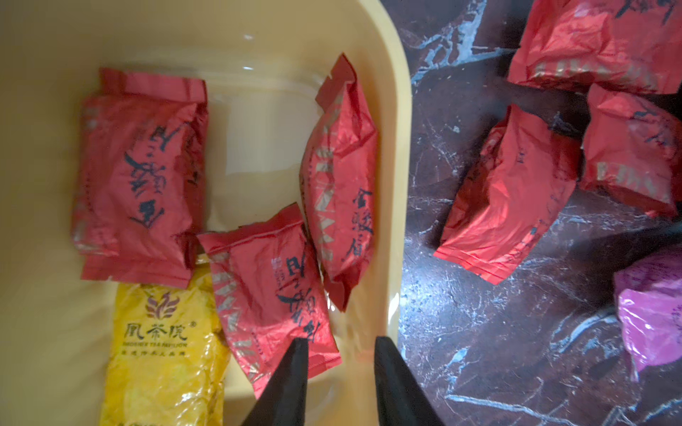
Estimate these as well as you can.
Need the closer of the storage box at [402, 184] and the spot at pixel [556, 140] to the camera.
It's the storage box at [402, 184].

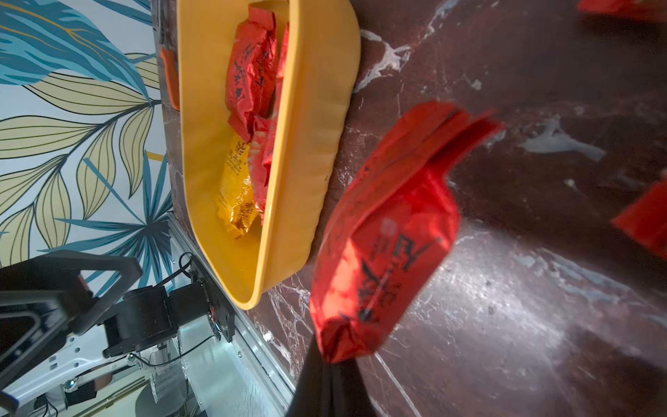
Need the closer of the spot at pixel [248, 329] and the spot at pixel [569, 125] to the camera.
It's the spot at pixel [569, 125].

